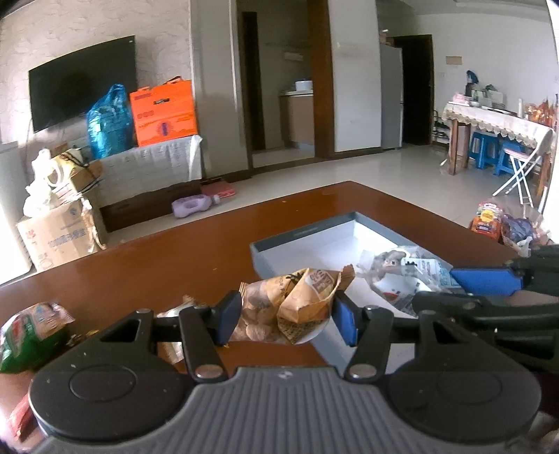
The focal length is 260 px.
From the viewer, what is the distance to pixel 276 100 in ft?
12.40

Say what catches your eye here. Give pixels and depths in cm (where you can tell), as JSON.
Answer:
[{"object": "puffy green bag", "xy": [30, 334]}, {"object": "brown packet", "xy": [297, 300], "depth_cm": 12.3}, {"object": "table", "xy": [175, 258], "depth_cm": 41.4}]

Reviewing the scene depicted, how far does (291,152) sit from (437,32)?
148.64 inches

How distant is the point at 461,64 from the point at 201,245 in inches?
200.83

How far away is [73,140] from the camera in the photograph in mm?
1584

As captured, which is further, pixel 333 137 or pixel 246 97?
pixel 333 137

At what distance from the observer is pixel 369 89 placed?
295.2 cm

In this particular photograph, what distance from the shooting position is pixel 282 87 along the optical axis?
3723 millimetres

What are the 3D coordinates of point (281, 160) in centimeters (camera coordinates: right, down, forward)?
(-3.7, -84.9, 311.5)

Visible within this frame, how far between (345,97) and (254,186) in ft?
5.49

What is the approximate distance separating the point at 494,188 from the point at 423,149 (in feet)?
5.87

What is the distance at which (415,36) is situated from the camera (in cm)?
343.1

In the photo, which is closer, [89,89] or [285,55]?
[89,89]

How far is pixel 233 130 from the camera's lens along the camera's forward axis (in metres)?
2.32

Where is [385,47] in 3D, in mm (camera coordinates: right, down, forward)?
(1445, -2605, 2813)

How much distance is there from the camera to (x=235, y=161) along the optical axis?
8.050 ft

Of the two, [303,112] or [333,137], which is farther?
[303,112]

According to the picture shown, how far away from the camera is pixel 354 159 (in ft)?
10.26
